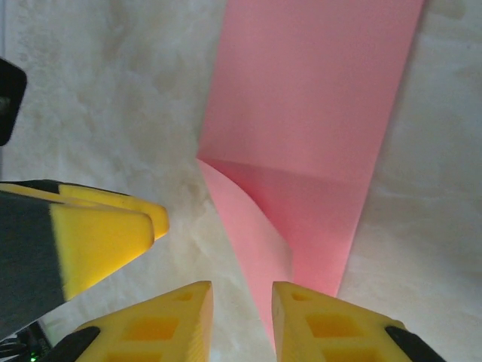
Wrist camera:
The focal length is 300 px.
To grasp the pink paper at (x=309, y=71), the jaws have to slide right.
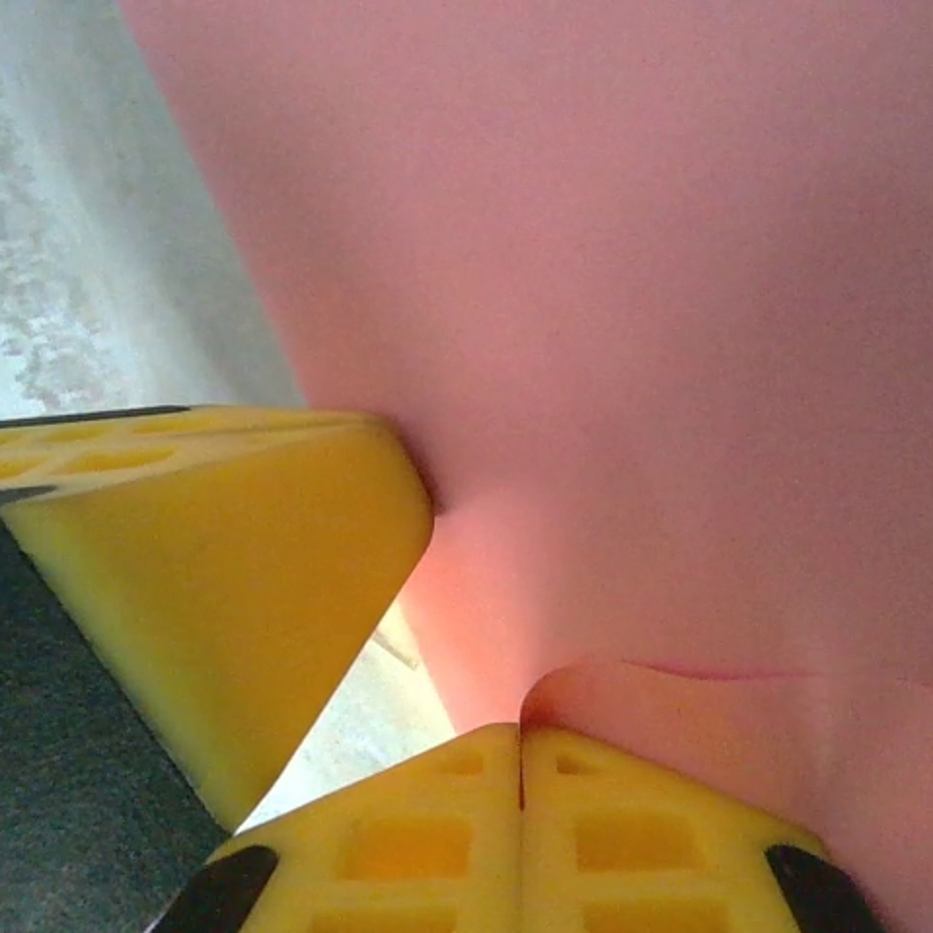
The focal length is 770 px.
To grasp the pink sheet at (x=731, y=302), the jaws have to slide right.
